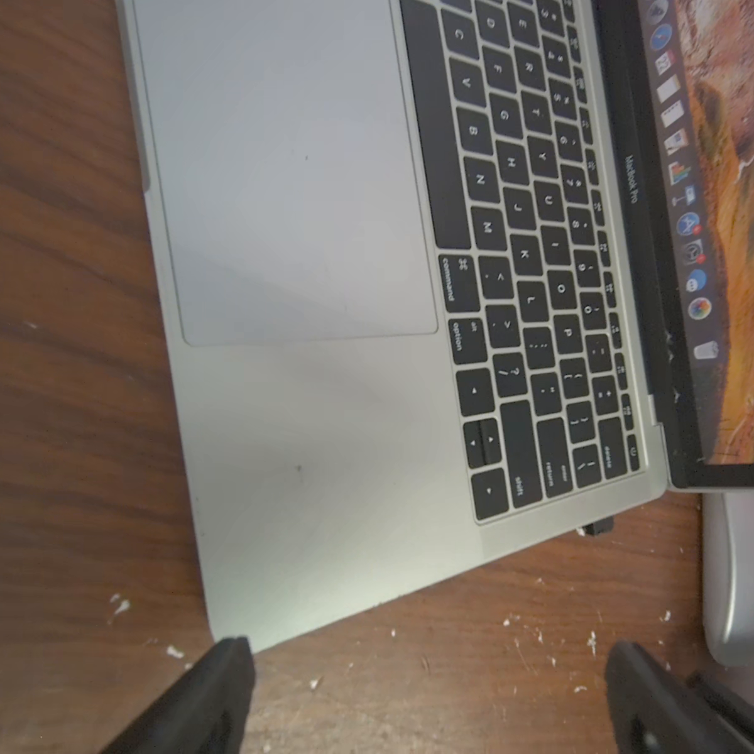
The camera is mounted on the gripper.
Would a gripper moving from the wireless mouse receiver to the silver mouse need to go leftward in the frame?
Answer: no
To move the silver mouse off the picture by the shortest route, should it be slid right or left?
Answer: right
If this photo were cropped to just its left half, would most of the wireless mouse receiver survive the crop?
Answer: no
